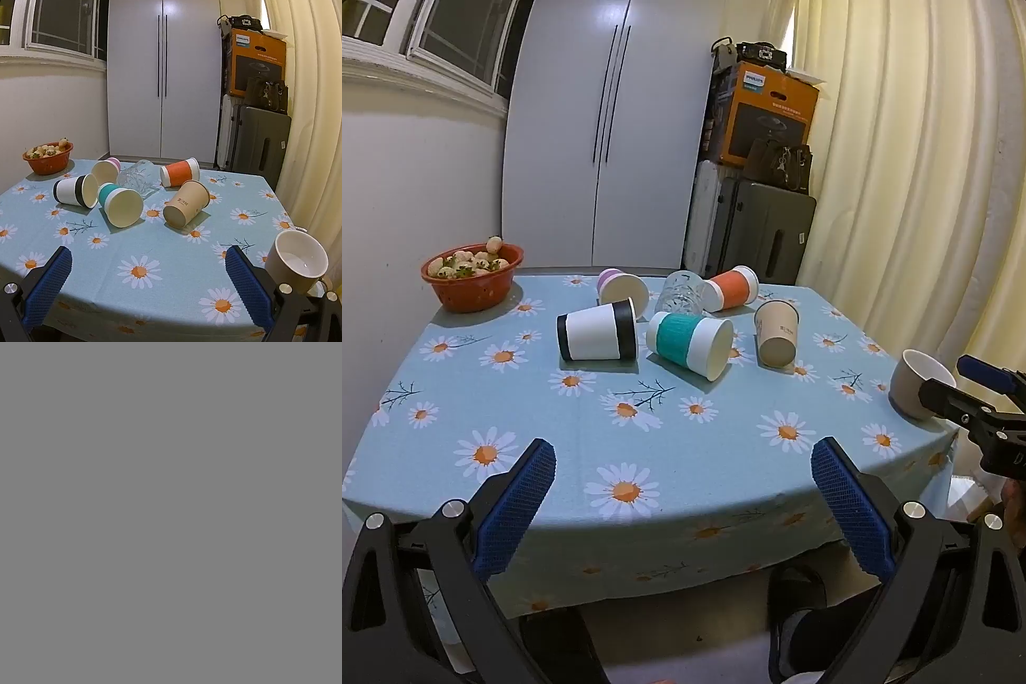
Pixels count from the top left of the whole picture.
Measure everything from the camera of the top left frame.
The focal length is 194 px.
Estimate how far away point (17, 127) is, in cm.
75.4
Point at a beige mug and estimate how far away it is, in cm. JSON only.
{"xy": [296, 262], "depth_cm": 23.8}
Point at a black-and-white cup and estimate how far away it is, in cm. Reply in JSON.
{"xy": [74, 191], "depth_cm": 39.4}
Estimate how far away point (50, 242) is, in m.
0.323
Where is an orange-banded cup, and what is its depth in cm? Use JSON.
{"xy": [180, 172], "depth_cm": 48.4}
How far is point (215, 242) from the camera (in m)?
0.331
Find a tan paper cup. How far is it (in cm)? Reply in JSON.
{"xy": [186, 203], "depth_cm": 34.9}
